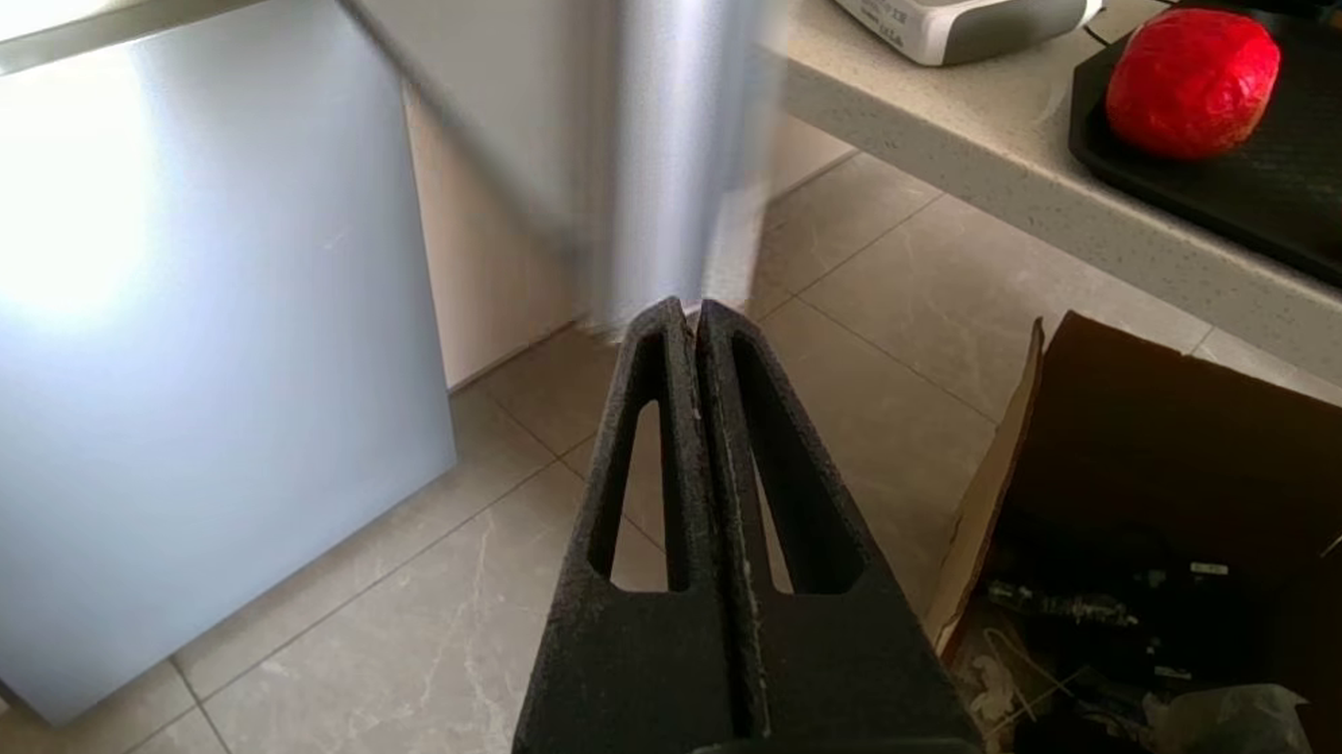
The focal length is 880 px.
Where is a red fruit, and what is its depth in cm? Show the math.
Position in the image: (1199, 65)
Endpoints: (1120, 59), (1264, 107)
Size in pixels = √((1264 - 1120)² + (107 - 59)²) = 152 px
Actual size ≈ 7.8 cm
Distance from the camera = focal length · actual size / size in pixels = 880 · 7.8 / 152 = 45.2 cm
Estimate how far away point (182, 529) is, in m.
1.019
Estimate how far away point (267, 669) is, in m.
1.139
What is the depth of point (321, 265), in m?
0.962
